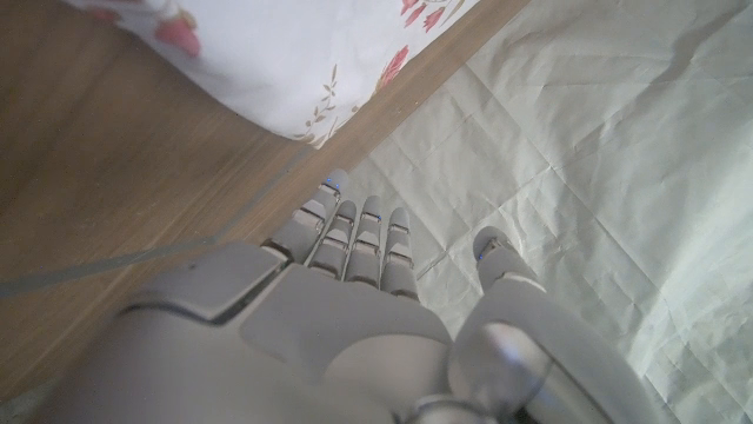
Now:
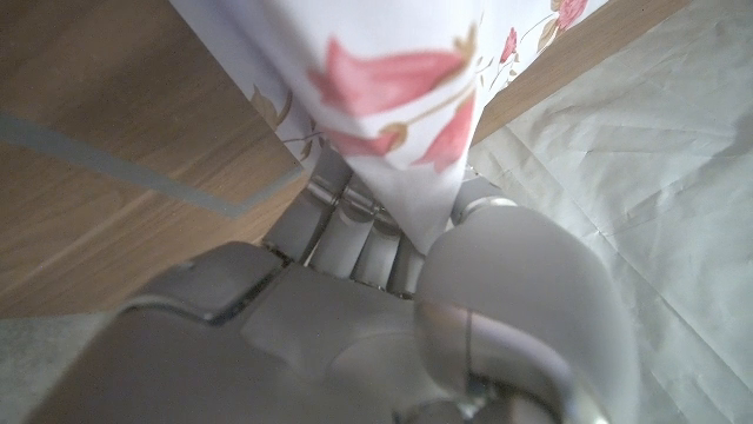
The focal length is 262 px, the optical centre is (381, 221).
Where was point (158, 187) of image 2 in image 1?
[136, 260]
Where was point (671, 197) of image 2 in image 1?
[611, 128]
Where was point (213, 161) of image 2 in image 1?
[184, 220]
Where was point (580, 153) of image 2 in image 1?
[537, 89]
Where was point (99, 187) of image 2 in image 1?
[80, 287]
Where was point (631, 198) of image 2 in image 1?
[579, 132]
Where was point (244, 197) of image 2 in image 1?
[219, 226]
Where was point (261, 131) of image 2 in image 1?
[226, 179]
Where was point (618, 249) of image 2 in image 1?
[565, 180]
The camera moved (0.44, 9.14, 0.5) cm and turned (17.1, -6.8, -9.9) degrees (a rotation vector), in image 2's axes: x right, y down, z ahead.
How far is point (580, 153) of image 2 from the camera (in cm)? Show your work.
In image 1: (537, 89)
Lens distortion: small, but non-square pixels can throw off triangulation
Depth by eye ≈ 47.4 cm
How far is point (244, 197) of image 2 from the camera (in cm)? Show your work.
In image 1: (219, 226)
Lens distortion: small
Corrected for the turn = (219, 226) rotated by (-17.1, 6.8, 9.9) degrees = (249, 279)
Parallax in y = 279 - 197 = 82 px
Pixels from centre = 279 - 221 = 58 px
Depth = (focal length · move down - pixels from centre · move ahead) / parallax = (262 · 9.14 - 58 · 0.5) / 82 = (2394.68 - 29) / 82 = 2365.68 / 82 = 28.8 cm
